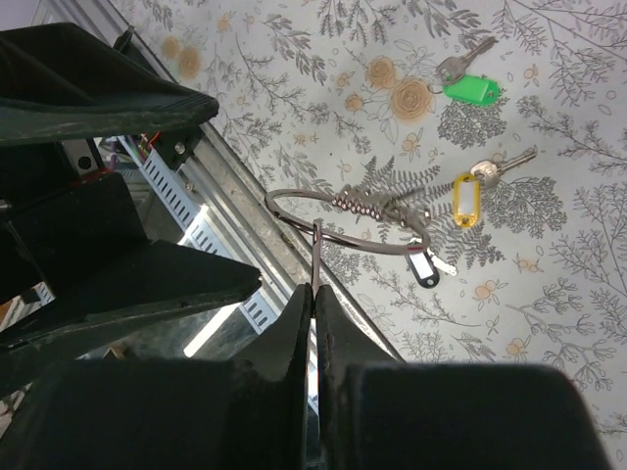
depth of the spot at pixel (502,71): 325 mm
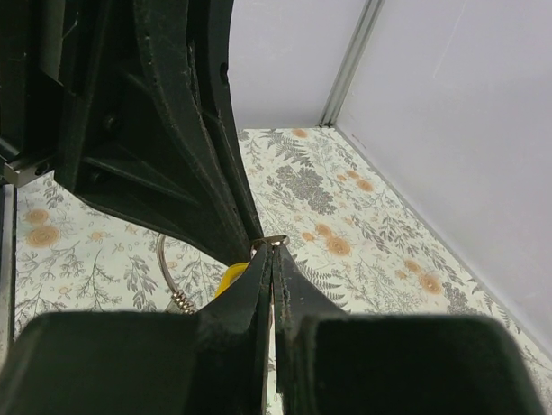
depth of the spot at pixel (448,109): 686 mm
